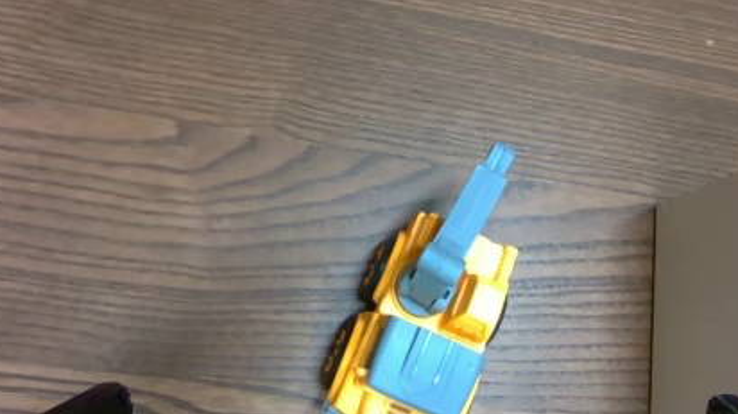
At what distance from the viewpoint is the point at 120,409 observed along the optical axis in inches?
3.76

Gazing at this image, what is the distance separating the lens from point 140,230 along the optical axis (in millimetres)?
285

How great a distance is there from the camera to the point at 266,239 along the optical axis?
289 millimetres

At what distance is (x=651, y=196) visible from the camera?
1.030 feet

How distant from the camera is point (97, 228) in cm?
28.3

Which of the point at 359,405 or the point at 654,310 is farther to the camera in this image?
the point at 654,310

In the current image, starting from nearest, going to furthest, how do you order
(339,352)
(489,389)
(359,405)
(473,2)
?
(359,405) < (339,352) < (489,389) < (473,2)

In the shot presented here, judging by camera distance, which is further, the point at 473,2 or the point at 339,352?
the point at 473,2

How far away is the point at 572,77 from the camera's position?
0.328 metres

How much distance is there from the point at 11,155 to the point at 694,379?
13.24 inches

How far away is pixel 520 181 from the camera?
12.16 inches

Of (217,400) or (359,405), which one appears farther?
(217,400)

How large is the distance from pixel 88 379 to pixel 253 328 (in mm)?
73

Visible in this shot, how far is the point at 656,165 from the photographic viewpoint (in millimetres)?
319

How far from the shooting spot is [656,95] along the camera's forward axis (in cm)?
33.0

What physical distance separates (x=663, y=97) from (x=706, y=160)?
45 mm

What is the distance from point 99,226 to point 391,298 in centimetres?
14.4

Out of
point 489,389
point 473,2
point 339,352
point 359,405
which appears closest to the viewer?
point 359,405

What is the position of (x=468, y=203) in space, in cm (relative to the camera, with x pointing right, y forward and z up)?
(3.8, 21.9, 0.1)

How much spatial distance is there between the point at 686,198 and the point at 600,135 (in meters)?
0.060

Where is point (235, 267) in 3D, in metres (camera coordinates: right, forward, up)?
(-0.063, 0.284, -0.029)

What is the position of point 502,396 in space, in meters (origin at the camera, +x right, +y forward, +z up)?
(0.066, 0.280, -0.093)

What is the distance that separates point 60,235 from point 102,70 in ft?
0.278
